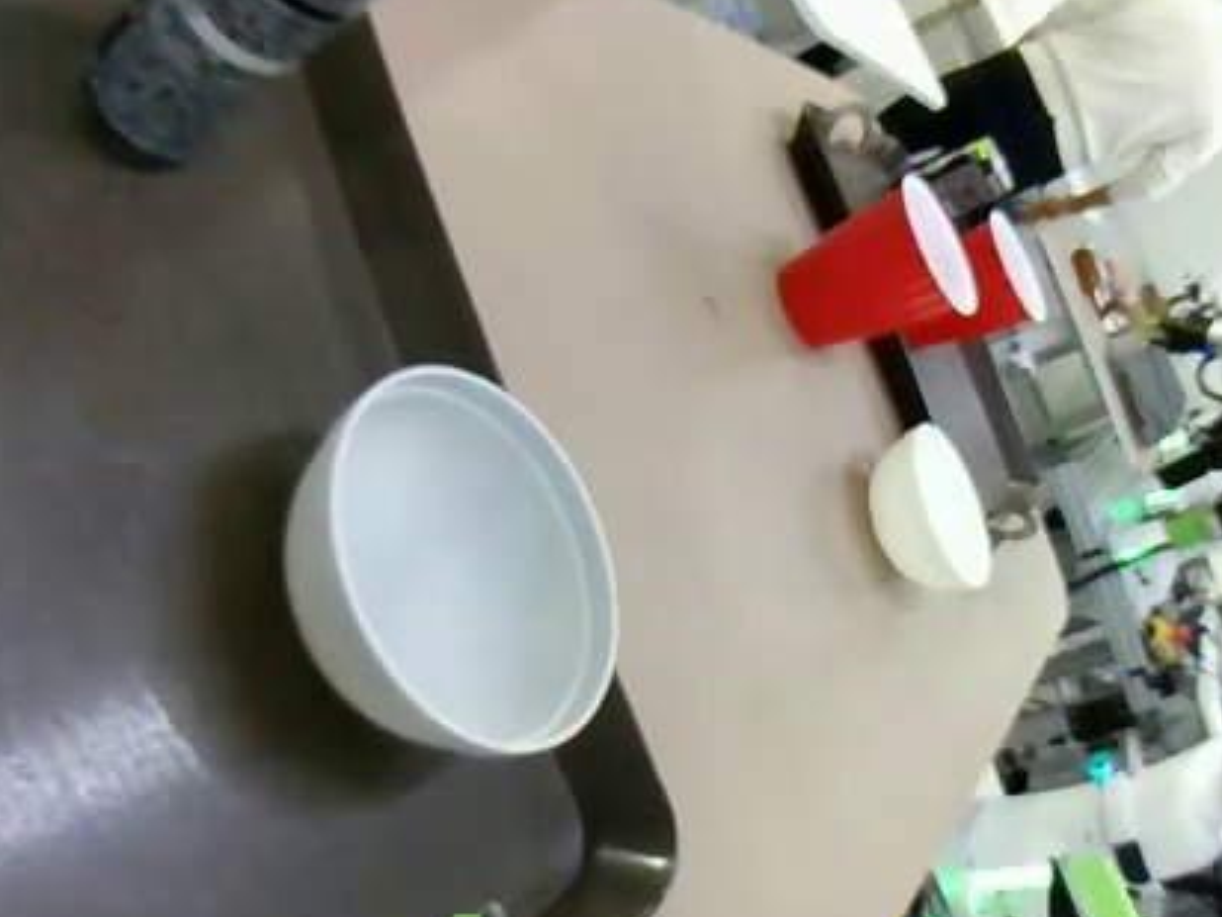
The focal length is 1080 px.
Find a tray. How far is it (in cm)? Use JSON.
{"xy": [117, 873], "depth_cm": 21.4}
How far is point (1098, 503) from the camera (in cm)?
266.4
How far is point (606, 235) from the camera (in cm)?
52.1
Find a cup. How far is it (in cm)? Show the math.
Position in the image: (888, 271)
Endpoints: (840, 226), (907, 327)
Size in pixels = sqrt((907 - 840)^2 + (327 - 226)^2) = 121 px
True size ≈ 7.7 cm
Distance = focal length * true size / size in pixels = 1080 * 7.7 / 121 = 68.7 cm
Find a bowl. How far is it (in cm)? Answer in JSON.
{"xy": [446, 544], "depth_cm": 33.6}
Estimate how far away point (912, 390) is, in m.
0.826
